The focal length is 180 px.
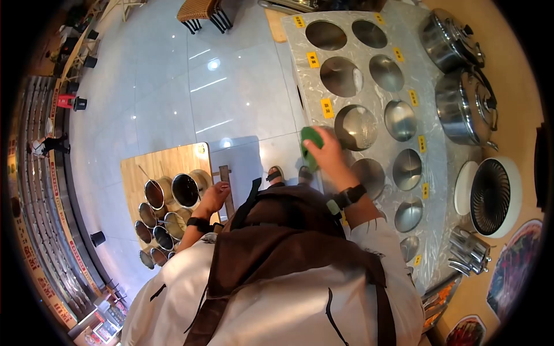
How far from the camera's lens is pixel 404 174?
2.127 ft

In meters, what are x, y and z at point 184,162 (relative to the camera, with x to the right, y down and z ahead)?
(-0.478, -0.027, 0.811)

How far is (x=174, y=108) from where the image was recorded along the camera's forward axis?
133.1 centimetres

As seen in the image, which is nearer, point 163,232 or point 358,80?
point 358,80

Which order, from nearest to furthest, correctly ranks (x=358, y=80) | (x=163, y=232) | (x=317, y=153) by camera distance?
(x=317, y=153), (x=358, y=80), (x=163, y=232)

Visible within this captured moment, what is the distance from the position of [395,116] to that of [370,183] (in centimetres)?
29.8

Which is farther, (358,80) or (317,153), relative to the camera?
(358,80)

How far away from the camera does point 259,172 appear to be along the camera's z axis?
1319 mm

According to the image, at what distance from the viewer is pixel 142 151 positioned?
147.1 centimetres

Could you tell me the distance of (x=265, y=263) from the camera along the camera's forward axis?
182 millimetres

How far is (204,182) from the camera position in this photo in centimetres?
80.6

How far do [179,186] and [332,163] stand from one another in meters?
0.705

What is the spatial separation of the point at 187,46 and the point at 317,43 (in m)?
1.504

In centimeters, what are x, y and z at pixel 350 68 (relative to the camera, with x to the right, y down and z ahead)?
(28.5, -39.7, 58.8)

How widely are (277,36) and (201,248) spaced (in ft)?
2.843

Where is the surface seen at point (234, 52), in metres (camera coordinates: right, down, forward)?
(-0.392, -1.028, 1.315)

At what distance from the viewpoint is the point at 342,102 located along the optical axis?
502 millimetres

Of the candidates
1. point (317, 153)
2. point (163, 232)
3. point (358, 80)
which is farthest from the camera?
point (163, 232)

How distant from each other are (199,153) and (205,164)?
0.065m

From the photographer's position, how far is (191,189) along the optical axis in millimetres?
805

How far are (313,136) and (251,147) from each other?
93.4cm

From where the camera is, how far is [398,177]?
66.7cm
